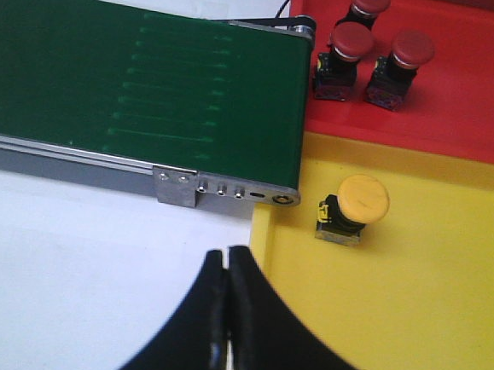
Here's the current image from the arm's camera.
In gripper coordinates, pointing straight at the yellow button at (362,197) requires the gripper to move down.
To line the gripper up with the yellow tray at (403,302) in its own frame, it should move 5.7 inches right and 6.2 inches down.
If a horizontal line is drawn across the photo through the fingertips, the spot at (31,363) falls below it.
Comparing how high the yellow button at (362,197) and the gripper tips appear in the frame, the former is higher.
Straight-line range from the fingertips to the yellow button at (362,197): 8.5 inches.
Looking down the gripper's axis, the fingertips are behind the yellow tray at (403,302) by 7.5 inches.
